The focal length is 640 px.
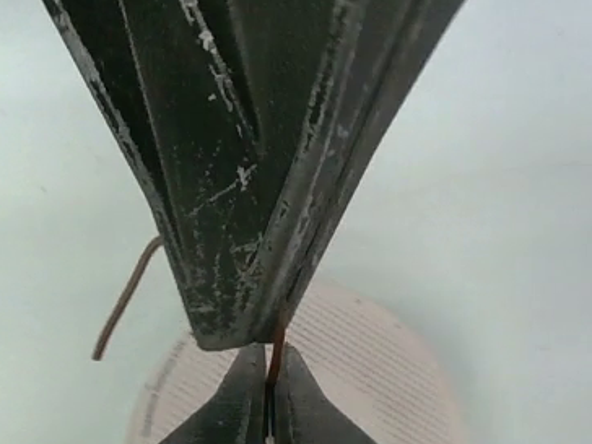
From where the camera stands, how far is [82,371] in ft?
1.262

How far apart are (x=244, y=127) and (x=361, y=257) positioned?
1.289ft

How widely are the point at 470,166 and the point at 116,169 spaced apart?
298 millimetres

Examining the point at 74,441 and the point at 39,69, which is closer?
the point at 74,441

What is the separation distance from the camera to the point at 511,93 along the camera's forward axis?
0.612 meters

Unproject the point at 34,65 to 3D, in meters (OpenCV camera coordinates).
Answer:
(-0.185, -0.111, 0.455)

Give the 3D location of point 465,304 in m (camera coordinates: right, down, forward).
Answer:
(0.134, 0.065, 0.502)

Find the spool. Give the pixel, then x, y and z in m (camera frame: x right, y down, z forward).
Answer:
(391, 365), at (0.058, 0.087, 0.385)

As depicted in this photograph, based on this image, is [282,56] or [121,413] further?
[121,413]

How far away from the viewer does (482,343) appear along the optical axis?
1.620 ft

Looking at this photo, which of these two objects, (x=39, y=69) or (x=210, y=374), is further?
(x=39, y=69)

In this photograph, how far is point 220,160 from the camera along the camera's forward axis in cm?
10.2

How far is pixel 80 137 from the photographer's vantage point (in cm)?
44.6

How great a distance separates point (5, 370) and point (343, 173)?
0.337 meters

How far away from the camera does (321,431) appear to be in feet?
0.294

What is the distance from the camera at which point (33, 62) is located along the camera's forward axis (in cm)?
45.5

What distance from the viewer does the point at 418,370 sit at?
15.37 inches

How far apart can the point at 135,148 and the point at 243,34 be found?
27 millimetres
